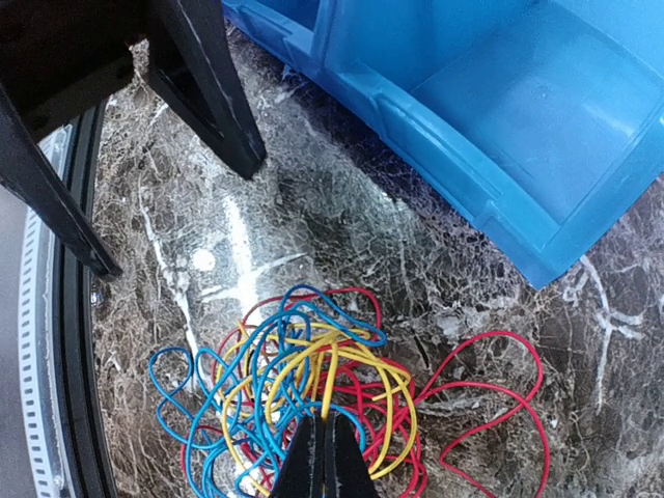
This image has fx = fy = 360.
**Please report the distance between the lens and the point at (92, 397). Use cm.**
21 centimetres

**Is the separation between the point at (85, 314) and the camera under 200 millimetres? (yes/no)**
No

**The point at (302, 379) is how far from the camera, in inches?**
6 inches

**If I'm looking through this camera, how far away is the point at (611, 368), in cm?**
14 centimetres

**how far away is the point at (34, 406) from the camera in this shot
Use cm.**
22 centimetres

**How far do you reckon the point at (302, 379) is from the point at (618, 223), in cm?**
19 centimetres

